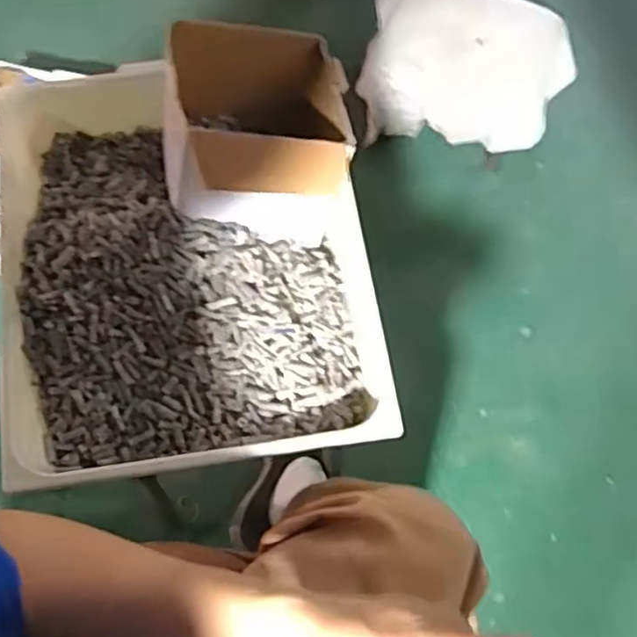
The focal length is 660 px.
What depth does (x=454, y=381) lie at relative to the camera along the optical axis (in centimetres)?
105.6

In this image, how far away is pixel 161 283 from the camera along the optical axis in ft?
1.712

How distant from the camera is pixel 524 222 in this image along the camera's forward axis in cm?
116.2

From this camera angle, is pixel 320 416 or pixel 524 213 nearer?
pixel 320 416

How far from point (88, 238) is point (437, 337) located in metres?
0.686

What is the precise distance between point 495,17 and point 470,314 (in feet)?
1.545

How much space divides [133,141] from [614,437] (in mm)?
784

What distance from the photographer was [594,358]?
1.058 m

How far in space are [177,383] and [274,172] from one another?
17.9 cm

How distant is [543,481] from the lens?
3.201 ft

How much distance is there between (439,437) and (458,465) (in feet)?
0.166

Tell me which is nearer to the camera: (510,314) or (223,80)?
(223,80)

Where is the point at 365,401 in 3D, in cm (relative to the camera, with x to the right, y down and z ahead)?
(3.7, 7.0, 52.6)

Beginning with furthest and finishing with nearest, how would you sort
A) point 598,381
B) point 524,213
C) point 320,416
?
point 524,213, point 598,381, point 320,416

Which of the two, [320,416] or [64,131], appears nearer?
[320,416]

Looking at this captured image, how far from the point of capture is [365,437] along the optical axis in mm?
473

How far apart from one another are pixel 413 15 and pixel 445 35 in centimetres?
6.9

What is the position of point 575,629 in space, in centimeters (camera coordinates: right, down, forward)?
(35.6, 43.4, 88.0)

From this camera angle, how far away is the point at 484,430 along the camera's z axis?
40.12 inches

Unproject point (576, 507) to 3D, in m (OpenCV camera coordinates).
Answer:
(0.380, 0.282, 0.952)

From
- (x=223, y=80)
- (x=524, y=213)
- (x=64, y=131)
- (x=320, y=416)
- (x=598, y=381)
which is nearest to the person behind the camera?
(x=320, y=416)

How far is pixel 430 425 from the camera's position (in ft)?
3.406

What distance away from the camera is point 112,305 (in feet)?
1.703
